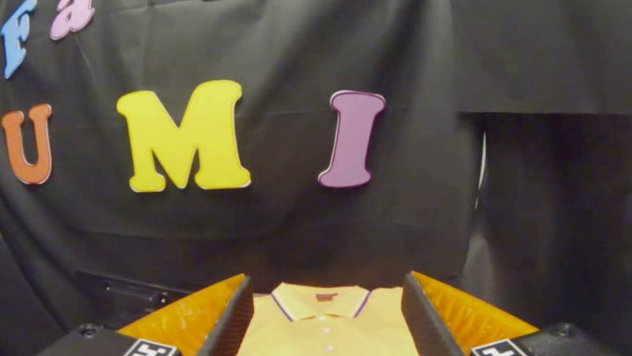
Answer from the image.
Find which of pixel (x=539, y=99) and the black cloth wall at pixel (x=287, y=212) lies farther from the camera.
black cloth wall at pixel (x=287, y=212)
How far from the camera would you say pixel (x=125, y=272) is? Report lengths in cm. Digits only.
82.4
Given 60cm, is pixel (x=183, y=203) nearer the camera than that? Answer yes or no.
No
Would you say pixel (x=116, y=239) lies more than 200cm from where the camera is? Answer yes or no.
No
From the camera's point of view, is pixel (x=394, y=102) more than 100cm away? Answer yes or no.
No
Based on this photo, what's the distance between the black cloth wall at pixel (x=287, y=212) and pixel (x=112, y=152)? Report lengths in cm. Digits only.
55.9
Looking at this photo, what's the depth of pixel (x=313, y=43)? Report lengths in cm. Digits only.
69.8
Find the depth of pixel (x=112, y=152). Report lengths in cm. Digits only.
72.6
